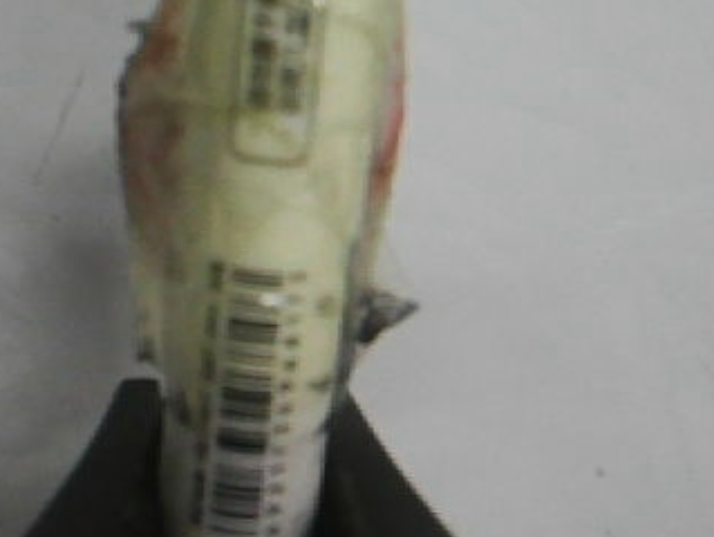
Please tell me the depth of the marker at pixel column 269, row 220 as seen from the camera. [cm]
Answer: 8.2cm
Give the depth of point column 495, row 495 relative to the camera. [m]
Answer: 0.188m
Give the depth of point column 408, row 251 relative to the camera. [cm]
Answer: 16.6cm
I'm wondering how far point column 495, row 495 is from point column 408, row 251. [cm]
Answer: 4.7cm
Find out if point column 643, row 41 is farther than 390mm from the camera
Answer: nope
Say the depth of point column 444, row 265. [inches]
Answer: 6.6in
